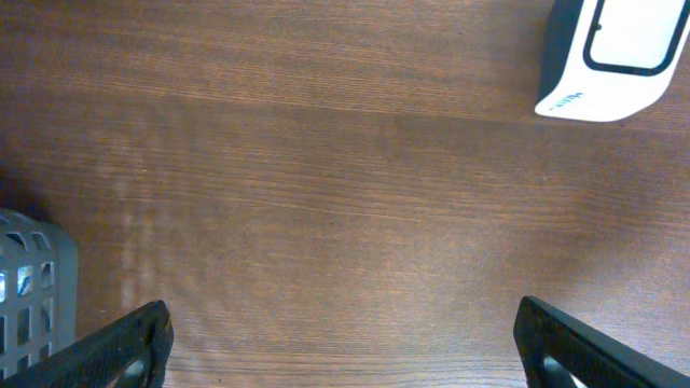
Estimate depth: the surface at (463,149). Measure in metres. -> roughly 0.351 m
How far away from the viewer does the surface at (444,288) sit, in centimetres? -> roughly 34.5 cm
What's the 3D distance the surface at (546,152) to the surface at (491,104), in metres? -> roughly 0.074 m
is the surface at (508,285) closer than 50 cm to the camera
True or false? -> true
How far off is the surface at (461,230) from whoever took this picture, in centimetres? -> roughly 34.8 cm
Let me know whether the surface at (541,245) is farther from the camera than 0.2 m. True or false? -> true
